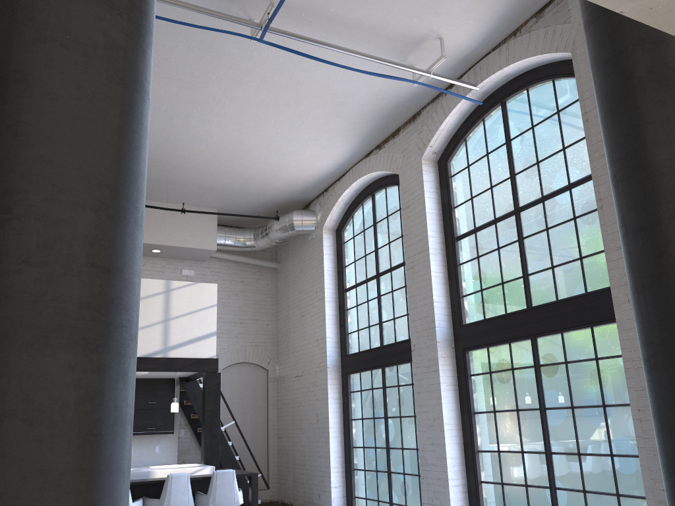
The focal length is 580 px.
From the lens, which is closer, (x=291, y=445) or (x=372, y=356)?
(x=372, y=356)

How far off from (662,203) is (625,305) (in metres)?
1.95

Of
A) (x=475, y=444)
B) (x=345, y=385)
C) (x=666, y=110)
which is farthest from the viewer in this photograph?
(x=345, y=385)

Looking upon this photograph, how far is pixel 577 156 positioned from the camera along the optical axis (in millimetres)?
5779

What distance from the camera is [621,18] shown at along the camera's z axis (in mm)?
3401

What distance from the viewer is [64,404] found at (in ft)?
4.79

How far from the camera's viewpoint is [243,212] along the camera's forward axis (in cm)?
1126

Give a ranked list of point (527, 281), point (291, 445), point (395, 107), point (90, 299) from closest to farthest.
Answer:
point (90, 299)
point (527, 281)
point (395, 107)
point (291, 445)

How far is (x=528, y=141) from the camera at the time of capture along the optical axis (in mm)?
6399

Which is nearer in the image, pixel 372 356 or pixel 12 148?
pixel 12 148

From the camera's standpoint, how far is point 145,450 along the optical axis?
9.80m

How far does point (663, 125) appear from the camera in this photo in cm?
316

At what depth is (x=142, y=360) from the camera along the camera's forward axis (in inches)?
311

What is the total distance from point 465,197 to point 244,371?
240 inches

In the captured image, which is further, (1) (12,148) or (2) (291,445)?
(2) (291,445)

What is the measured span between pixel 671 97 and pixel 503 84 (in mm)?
3732

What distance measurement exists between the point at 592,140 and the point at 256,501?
5.55 m

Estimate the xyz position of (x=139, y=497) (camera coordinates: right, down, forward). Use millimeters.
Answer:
(-2361, 2803, 6966)

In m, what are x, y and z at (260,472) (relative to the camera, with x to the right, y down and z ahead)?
(-1.33, 3.60, 10.01)

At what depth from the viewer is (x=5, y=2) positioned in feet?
5.64

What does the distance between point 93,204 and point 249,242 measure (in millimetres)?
9733

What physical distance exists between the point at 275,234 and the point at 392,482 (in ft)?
15.8

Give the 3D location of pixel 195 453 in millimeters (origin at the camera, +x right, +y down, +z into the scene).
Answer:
(-2558, 3451, 10524)
